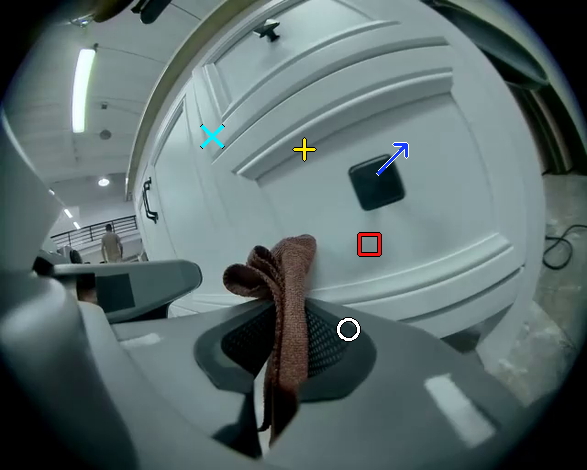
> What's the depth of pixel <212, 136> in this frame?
13.7 centimetres.
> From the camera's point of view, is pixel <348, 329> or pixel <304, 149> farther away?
Pixel <304, 149>.
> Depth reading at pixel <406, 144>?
7.4 centimetres.
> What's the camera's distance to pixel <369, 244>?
10.2 centimetres.
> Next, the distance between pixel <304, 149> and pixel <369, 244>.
9.4 centimetres.
